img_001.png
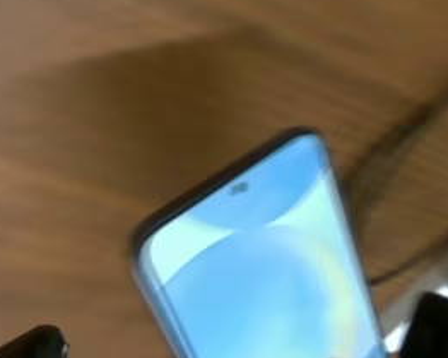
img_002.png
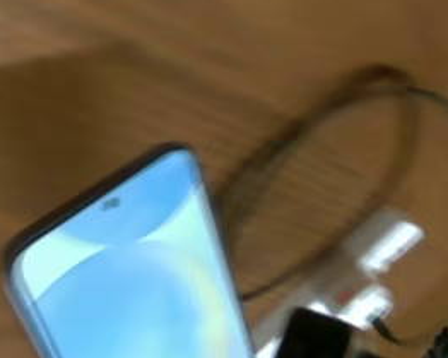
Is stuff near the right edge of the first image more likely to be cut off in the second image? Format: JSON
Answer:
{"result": "no"}
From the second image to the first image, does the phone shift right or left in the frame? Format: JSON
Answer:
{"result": "right"}
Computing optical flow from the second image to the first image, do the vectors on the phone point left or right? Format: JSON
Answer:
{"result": "right"}
